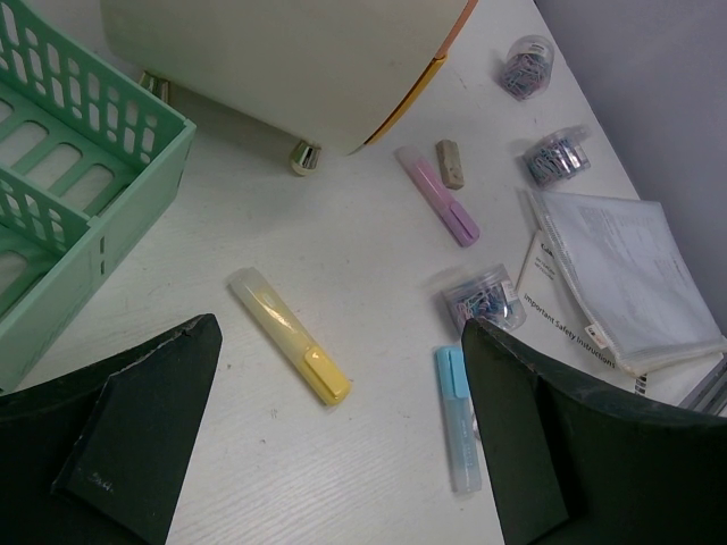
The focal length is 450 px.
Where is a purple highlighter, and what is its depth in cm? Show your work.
Pixel: (436, 195)
Opposite edges: (402, 147), (473, 242)
Size in the image = sqrt((473 - 402)**2 + (242 - 147)**2) = 119 px
Real size ~ 12.1 cm
Distance from the camera = focal length * real size / size in the image = 450 * 12.1 / 119 = 45.8 cm
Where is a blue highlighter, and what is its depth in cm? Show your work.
Pixel: (457, 420)
Opposite edges: (448, 348), (468, 492)
Size in the image = sqrt((468 - 448)**2 + (492 - 348)**2) = 145 px
Real size ~ 11.6 cm
Distance from the camera = focal length * real size / size in the image = 450 * 11.6 / 145 = 36.0 cm
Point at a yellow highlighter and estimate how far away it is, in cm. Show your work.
Pixel: (290, 335)
Opposite edges: (238, 271), (342, 399)
Size in the image = sqrt((342 - 238)**2 + (399 - 271)**2) = 165 px
Real size ~ 11.9 cm
Distance from the camera = focal length * real size / size in the image = 450 * 11.9 / 165 = 32.5 cm
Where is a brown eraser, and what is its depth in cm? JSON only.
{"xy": [450, 162], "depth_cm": 47.6}
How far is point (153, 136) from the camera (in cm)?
27.3
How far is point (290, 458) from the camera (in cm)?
30.5
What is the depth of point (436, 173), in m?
0.47
